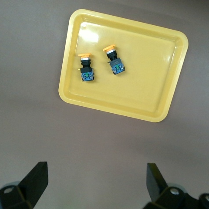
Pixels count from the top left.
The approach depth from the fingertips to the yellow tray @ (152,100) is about 37 cm.
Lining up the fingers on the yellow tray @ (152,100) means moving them 15 cm right and 3 cm up.
